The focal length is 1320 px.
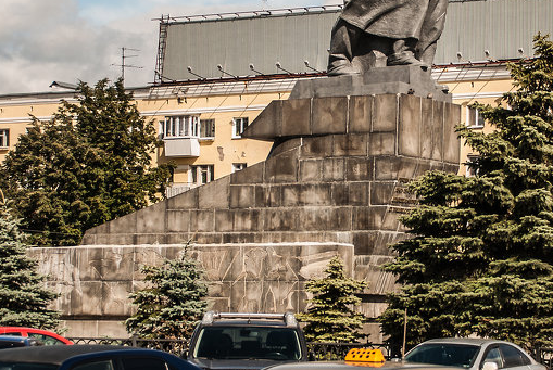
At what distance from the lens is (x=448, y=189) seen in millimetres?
22454

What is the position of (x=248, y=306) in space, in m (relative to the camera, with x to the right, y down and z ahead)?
(-0.49, 2.15, 23.37)

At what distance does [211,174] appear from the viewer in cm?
6427

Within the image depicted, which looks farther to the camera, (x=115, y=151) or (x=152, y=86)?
(x=152, y=86)

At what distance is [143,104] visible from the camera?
6853 cm

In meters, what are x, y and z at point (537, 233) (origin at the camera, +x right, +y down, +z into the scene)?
(4.23, 0.79, 21.22)

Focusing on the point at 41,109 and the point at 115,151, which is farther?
the point at 41,109

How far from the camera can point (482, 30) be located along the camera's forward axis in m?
62.2

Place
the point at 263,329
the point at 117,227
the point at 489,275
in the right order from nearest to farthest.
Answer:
the point at 263,329
the point at 489,275
the point at 117,227

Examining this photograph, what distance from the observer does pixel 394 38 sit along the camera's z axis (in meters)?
25.7

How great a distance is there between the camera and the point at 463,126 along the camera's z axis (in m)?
24.9

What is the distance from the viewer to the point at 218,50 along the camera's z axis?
228 ft

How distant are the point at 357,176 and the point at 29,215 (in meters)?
26.9

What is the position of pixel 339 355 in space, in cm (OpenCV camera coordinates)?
(97, 262, 2026)

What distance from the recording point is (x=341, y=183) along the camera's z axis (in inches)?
965

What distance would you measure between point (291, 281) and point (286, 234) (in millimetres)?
1612

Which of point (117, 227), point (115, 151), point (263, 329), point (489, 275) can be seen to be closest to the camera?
point (263, 329)

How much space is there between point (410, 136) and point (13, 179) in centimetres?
3075

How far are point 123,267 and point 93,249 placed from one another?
0.84 metres

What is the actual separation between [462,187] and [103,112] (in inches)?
1211

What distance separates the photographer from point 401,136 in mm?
24566

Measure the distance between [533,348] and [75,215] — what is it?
30.7 meters

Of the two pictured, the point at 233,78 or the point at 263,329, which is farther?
the point at 233,78
